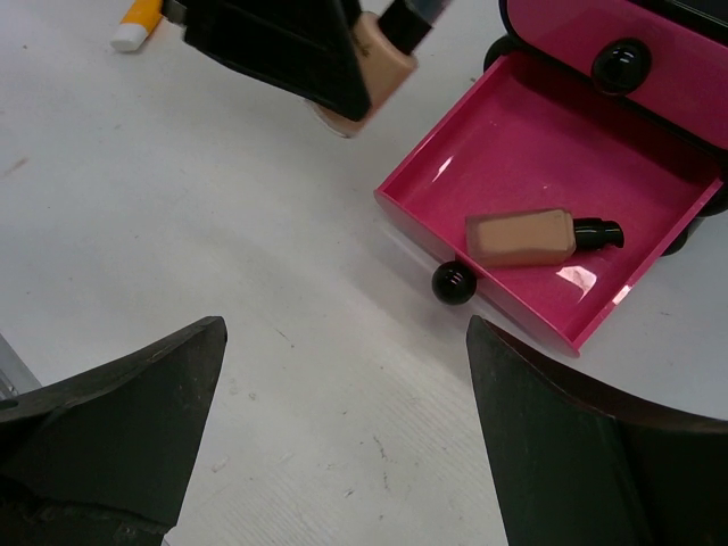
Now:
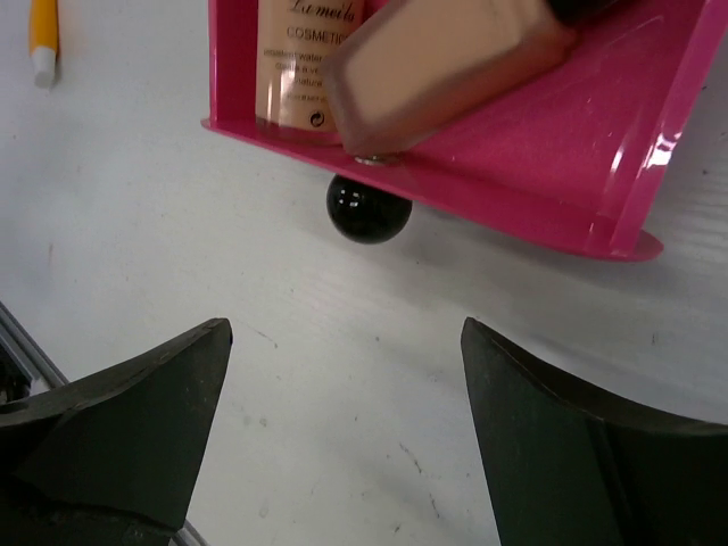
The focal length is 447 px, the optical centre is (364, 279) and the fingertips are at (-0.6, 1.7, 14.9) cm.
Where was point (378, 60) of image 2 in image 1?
[498, 231]
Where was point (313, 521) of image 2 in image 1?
[272, 480]
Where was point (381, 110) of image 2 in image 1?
[494, 250]
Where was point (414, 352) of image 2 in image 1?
[405, 383]
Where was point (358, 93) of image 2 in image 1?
[483, 238]
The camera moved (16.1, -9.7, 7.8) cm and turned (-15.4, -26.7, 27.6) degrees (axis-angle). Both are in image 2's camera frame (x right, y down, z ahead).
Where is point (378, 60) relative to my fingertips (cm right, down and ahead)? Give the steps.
Match in image 1: (498, 231)
Lens distortion: small
With the camera's turn undone = (498, 231) rotated by (15.4, 26.7, -27.6) degrees = (713, -78)
Parallax in x = 713 - 378 = 335 px
Pixels from centre = 713 - 364 = 349 px
Depth = (focal length · move right - pixels from centre · move ahead) / parallax = (447 · 16.1 - 349 · 7.8) / 335 = (7196.7 - 2722.2) / 335 = 4474.5 / 335 = 13.4 cm
Right of the camera = (x - centre x) · depth / focal length = (378 - 364) · 13.4 / 447 = 0.4 cm
Down from the camera = (y - centre y) · depth / focal length = (60 - 279) · 13.4 / 447 = -6.6 cm
From the fingertips = (right, down, depth) - fingertips = (0.4, -6.6, 13.4) - (-0.6, 1.7, 14.9) = (1.0, -8.3, -1.5) cm
Between the fingers? no
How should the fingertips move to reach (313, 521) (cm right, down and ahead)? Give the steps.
Match in image 1: (272, 480)
Lens distortion: small
With the camera's turn undone = (272, 480) rotated by (15.4, 26.7, -27.6) degrees = (551, 327)
Parallax in x = 551 - 313 = 238 px
Pixels from centre = 551 - 364 = 187 px
Depth = (focal length · move right - pixels from centre · move ahead) / parallax = (447 · 16.1 - 187 · 7.8) / 238 = (7196.7 - 1458.6) / 238 = 5738.1 / 238 = 24.1 cm
Right of the camera ≈ -2.8 cm
Down from the camera ≈ 13.2 cm
From the fingertips = (right, down, depth) - fingertips = (-2.8, 13.2, 24.1) - (-0.6, 1.7, 14.9) = (-2.2, 11.5, 9.2) cm
Between the fingers? no
